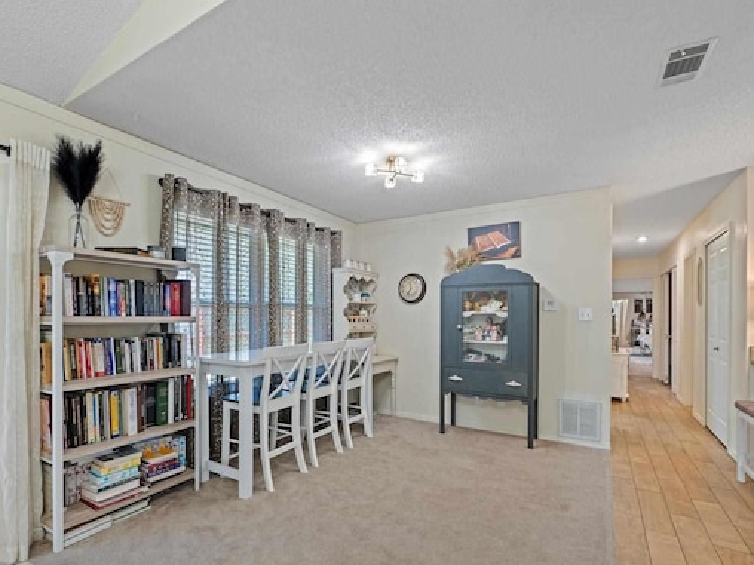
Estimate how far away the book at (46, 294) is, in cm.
211.3
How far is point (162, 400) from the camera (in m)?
2.543
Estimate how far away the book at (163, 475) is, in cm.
254.1
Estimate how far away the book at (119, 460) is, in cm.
233.2
